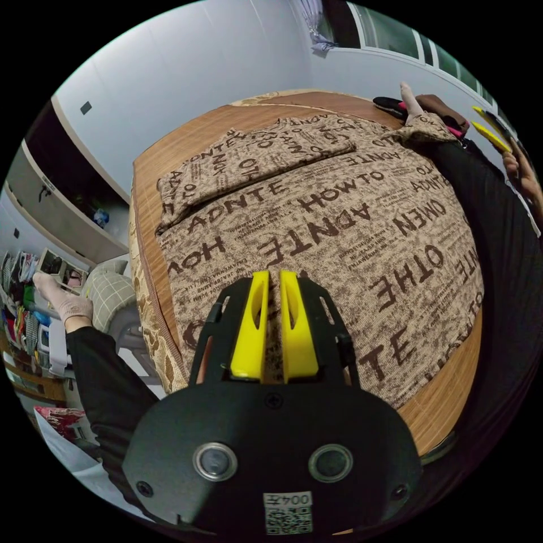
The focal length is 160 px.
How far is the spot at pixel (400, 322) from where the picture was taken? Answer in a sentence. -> It's about 16.1 cm away.
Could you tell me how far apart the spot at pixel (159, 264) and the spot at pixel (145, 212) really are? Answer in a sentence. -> The distance is about 24.1 cm.
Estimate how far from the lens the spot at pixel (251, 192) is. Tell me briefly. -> Depth: 29.0 cm.
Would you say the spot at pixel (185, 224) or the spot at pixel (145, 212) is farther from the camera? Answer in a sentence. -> That would be the spot at pixel (145, 212).
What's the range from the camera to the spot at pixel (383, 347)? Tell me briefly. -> Approximately 15.4 cm.
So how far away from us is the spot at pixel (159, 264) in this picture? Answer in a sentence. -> I'd estimate 25.8 cm.
